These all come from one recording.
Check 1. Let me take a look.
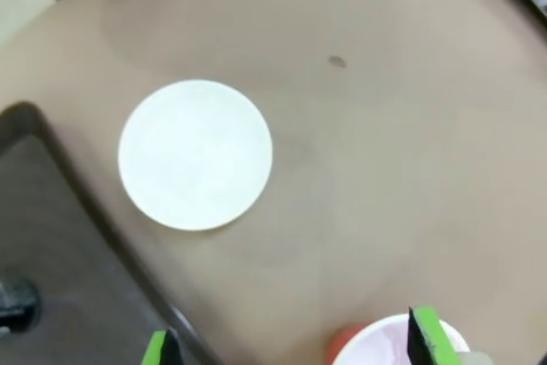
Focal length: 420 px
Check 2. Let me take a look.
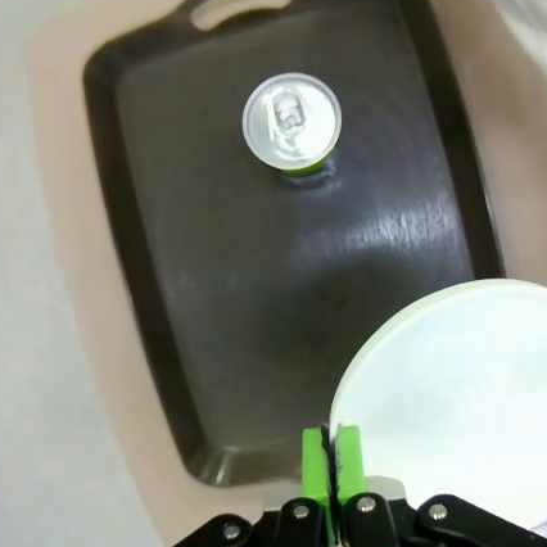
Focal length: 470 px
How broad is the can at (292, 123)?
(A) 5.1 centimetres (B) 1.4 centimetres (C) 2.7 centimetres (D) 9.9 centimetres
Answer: (A)
